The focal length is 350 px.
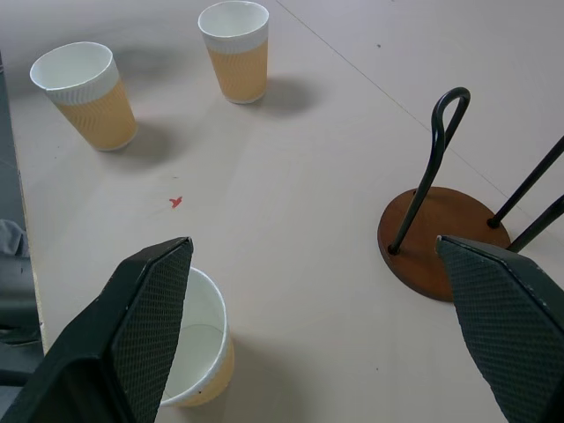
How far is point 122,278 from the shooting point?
7.3 cm

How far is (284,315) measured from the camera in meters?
0.264

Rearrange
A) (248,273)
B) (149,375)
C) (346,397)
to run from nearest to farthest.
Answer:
(149,375) < (346,397) < (248,273)

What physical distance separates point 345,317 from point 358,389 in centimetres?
4.9

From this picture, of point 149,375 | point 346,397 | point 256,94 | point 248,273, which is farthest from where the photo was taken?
point 256,94

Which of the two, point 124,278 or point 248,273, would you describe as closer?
point 124,278

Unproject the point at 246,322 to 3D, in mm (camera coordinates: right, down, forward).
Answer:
(-24, 80, 261)

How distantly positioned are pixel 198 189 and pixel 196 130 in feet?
0.270

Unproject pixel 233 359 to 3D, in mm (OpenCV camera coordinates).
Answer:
(-31, 102, 246)

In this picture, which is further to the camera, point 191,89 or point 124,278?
point 191,89

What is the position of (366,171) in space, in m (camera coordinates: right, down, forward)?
(0.085, -0.042, 0.340)

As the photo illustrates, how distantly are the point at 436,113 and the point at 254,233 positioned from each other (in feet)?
0.555

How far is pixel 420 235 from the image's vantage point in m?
0.292

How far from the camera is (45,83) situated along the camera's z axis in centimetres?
31.7

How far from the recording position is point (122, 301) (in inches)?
2.60

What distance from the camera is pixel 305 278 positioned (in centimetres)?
28.0

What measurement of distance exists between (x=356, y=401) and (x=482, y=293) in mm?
183

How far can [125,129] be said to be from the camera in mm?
359

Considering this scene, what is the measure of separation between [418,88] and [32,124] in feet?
1.465

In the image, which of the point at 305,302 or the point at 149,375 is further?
the point at 305,302

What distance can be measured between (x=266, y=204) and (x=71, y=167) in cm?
20.7

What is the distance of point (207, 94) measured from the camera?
409mm

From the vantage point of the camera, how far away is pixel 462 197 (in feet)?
1.026
